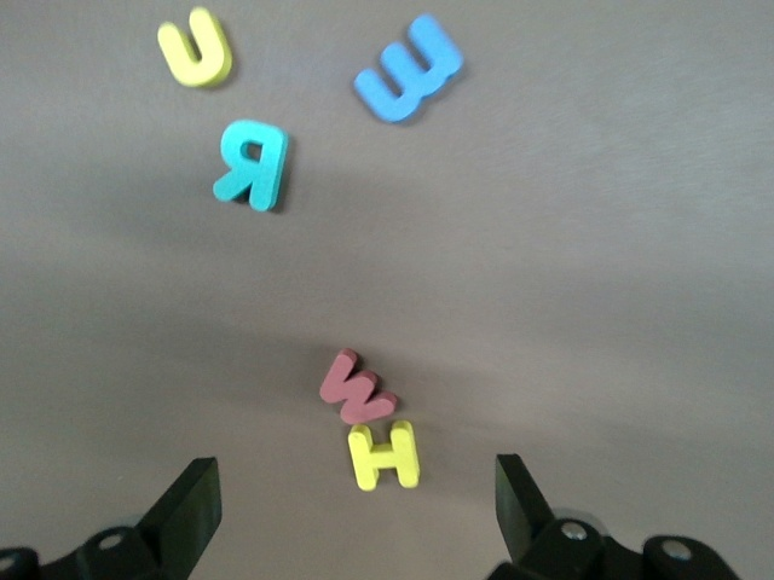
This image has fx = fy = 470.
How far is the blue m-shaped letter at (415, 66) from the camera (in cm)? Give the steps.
Physical size ~ 3.8 cm
Opposite edges: (371, 109), (447, 36)
Size in pixels = sqrt((447 - 371)**2 + (109 - 36)**2) = 105 px
Distance = focal length * physical size / size in pixels = 470 * 3.8 / 105 = 17.0 cm
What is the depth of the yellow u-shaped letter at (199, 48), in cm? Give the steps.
Physical size ~ 2.5 cm
Opposite edges: (166, 63), (225, 38)
Size in pixels = sqrt((225 - 166)**2 + (63 - 38)**2) = 64 px
Distance = focal length * physical size / size in pixels = 470 * 2.5 / 64 = 18.4 cm
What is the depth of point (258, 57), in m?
0.186
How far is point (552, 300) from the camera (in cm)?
19.7
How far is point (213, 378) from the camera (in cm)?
22.4
